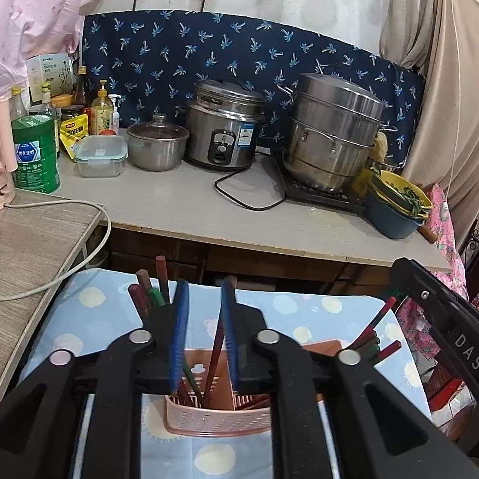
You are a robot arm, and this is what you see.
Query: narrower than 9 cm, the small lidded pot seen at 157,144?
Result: No
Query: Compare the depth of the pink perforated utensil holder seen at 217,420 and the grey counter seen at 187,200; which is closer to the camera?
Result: pink perforated utensil holder
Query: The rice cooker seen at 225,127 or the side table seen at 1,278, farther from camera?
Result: rice cooker
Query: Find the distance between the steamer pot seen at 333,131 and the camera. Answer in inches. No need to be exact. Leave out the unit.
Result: 25
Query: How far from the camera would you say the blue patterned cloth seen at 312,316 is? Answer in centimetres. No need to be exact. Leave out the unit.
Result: 44
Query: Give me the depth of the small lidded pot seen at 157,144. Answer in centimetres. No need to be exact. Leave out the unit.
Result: 72
